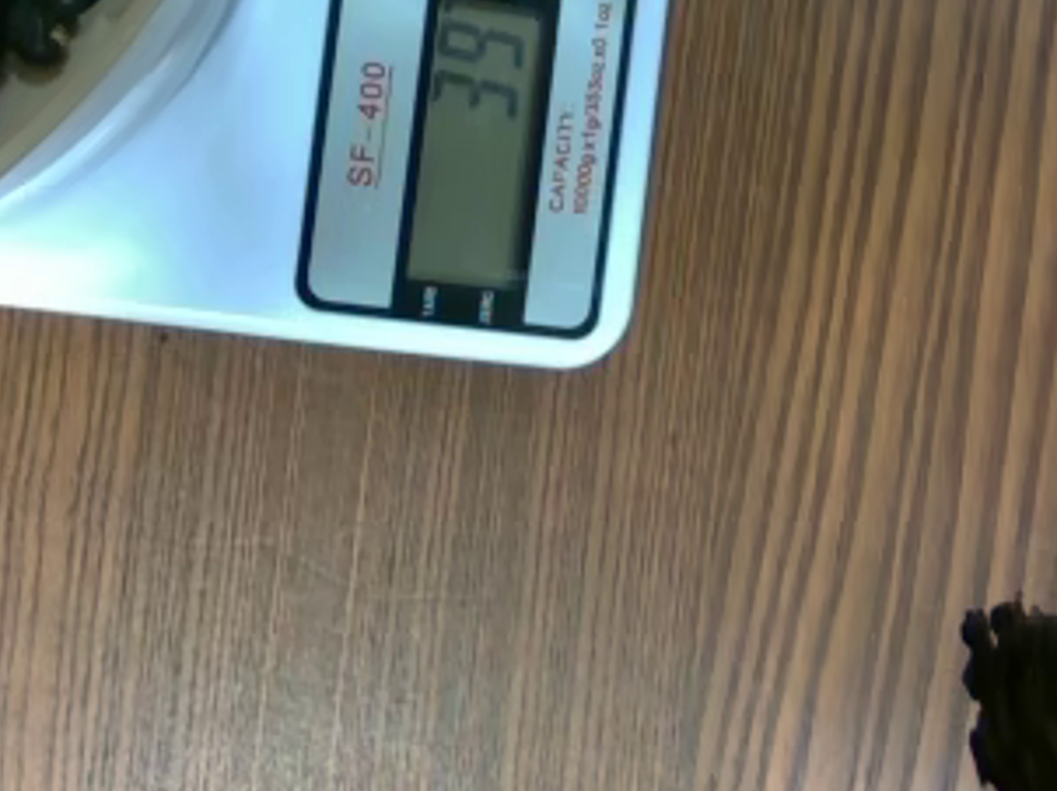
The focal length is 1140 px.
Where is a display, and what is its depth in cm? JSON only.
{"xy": [484, 92], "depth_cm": 20.5}
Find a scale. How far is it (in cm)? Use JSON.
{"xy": [351, 180], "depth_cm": 20.2}
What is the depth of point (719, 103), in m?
0.225
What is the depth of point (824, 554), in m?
0.226
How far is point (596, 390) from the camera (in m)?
0.224
